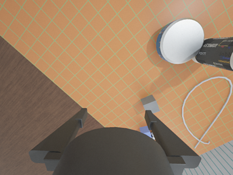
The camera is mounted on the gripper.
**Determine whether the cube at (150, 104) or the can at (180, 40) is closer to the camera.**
The can.

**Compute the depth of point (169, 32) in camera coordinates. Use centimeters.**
About 20.6 centimeters.

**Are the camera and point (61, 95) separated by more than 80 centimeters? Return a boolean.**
True

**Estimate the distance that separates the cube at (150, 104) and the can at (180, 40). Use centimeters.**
About 14.9 centimeters.

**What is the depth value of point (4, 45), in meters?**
About 1.080 meters.

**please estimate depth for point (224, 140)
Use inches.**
About 13.7 inches.

